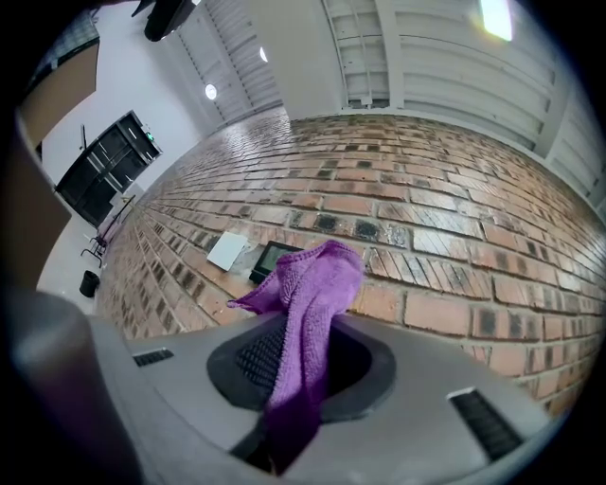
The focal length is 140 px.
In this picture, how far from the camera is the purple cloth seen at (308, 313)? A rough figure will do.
Close to 86 millimetres.
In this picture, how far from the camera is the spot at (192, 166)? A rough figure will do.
Close to 1209 millimetres.
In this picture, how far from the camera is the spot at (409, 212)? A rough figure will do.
Close to 248 millimetres.
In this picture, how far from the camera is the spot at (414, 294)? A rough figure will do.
Close to 172 millimetres.
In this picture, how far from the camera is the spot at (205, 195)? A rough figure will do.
Close to 577 millimetres.
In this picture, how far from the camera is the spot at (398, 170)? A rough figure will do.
Close to 327 millimetres.
